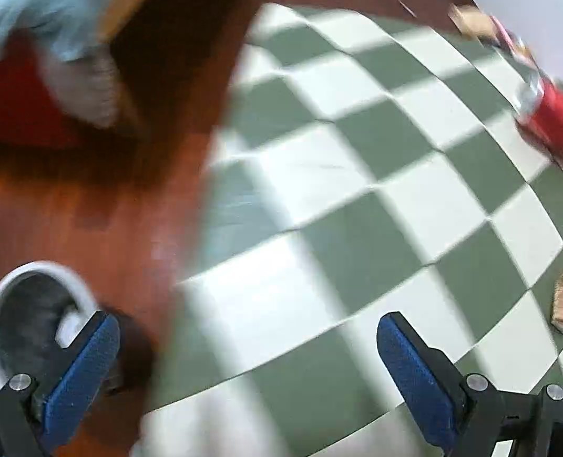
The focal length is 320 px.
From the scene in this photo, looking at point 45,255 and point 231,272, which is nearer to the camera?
point 231,272

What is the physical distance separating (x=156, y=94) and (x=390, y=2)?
105.0 centimetres

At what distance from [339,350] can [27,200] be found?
94.7 cm

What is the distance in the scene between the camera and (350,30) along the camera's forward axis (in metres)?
0.323

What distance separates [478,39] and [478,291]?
3.009 ft

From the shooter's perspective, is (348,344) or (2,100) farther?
(2,100)

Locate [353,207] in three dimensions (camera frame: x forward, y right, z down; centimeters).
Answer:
(23.8, 5.4, -1.5)

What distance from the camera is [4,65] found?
1.376 ft

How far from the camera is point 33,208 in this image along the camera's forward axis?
28.08 inches

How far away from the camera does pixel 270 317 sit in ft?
0.682

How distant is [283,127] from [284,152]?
2.7cm

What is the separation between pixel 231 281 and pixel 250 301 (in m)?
0.019

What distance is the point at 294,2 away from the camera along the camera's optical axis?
3.431 ft

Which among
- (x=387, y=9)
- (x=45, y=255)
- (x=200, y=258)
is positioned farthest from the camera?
(x=387, y=9)

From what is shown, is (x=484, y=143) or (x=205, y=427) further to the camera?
(x=484, y=143)

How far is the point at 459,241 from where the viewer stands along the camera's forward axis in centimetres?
22.8

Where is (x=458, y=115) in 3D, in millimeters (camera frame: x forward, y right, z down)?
(277, 181, -111)

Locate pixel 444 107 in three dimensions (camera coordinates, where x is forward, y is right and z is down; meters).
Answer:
(0.280, 0.168, -0.120)

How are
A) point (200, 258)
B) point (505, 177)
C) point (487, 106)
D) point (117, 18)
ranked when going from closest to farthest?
point (200, 258), point (505, 177), point (487, 106), point (117, 18)

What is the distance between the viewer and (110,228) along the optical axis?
2.271 ft

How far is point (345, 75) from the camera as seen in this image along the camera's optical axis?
0.958 feet

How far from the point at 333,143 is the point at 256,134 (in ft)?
0.214

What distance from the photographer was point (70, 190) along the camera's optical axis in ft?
2.401
